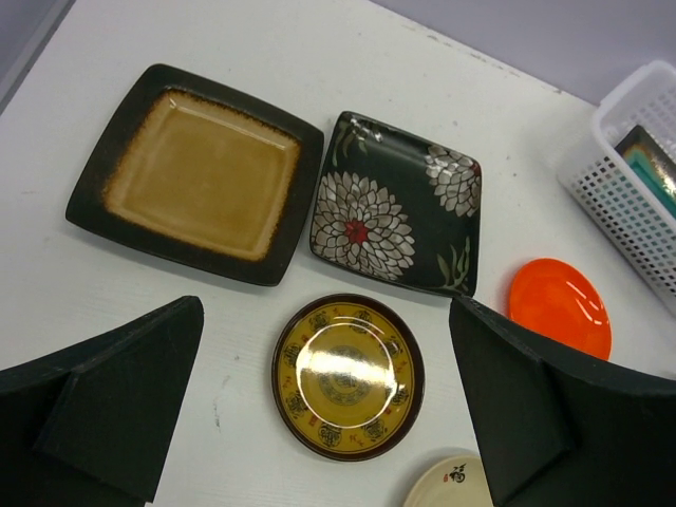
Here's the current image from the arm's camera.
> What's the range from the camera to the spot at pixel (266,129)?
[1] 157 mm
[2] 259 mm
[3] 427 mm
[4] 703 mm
[3]
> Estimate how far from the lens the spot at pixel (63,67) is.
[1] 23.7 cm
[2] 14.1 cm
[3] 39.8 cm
[3]
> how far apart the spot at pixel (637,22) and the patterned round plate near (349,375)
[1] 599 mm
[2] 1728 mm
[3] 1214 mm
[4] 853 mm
[1]
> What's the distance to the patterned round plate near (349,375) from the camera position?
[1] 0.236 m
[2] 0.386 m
[2]
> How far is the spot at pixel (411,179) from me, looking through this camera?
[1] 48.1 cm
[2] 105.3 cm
[1]
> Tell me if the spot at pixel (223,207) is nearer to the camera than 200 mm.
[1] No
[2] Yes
[1]
